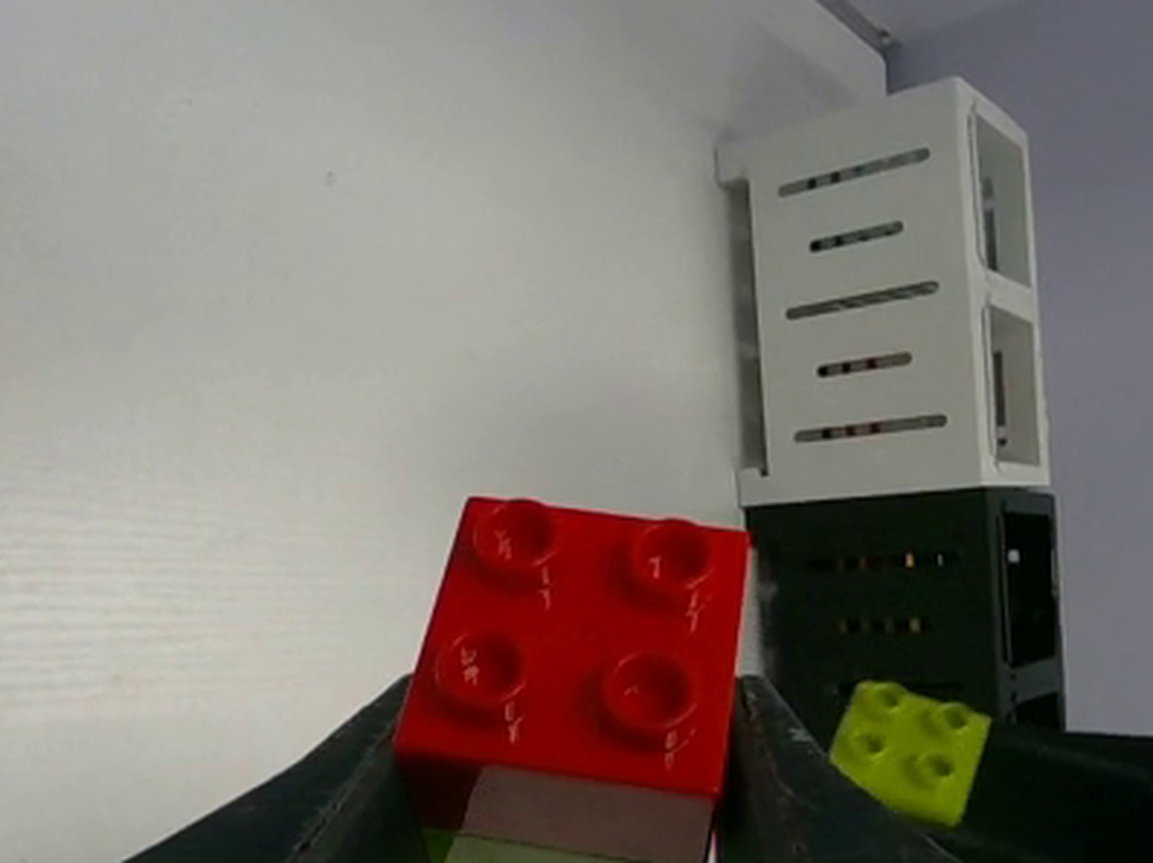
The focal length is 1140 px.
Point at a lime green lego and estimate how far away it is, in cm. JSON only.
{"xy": [904, 745], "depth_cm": 27.0}
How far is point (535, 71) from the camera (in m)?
0.473
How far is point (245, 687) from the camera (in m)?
0.349
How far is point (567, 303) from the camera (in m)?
0.484
